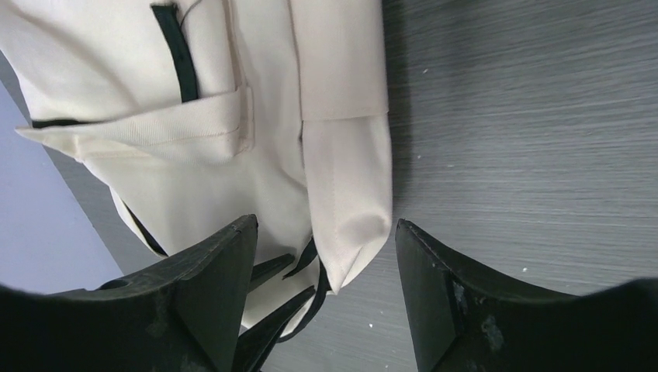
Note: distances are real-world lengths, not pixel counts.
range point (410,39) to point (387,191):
93 mm
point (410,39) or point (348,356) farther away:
point (348,356)
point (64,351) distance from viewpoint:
47 mm
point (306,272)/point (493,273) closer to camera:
point (493,273)
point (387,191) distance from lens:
207 mm
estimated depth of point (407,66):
209 mm
